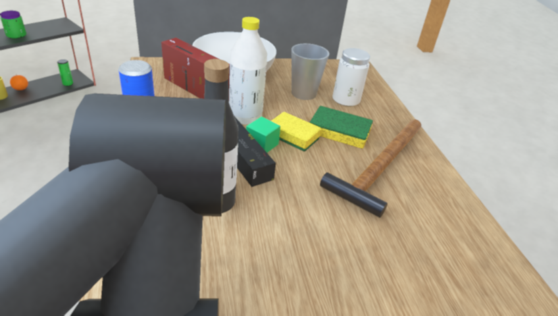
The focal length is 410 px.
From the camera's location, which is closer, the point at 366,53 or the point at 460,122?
the point at 366,53

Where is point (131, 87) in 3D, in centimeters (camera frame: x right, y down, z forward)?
(-24.5, -11.7, 68.4)

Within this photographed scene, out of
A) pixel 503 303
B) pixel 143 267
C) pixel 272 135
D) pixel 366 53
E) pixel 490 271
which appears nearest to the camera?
pixel 143 267

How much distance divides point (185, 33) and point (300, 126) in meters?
0.66

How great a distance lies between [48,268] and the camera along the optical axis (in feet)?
0.86

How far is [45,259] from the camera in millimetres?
262

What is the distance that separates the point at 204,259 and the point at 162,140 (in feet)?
0.96

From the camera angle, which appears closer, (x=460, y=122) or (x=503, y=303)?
(x=503, y=303)

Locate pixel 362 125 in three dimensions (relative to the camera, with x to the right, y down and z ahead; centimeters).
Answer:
(16.5, -6.4, 81.5)

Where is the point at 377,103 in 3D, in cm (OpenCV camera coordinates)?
(22.5, -12.4, 94.4)

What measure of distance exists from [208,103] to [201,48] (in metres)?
0.69

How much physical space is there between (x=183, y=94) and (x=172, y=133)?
609mm

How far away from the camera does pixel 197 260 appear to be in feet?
1.11

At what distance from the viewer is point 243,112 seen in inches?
31.77

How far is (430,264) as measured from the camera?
58.8 centimetres

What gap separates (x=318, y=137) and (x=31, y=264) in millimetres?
602

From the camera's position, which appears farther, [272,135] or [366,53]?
[366,53]

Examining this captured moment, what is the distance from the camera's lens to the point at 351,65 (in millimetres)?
860

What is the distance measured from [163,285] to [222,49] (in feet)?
2.64

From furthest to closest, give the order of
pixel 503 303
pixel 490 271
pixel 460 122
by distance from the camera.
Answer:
pixel 460 122 > pixel 490 271 > pixel 503 303

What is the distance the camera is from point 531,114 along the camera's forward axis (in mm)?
2515

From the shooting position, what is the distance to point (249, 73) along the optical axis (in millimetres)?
756

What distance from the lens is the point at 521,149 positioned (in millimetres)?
2195
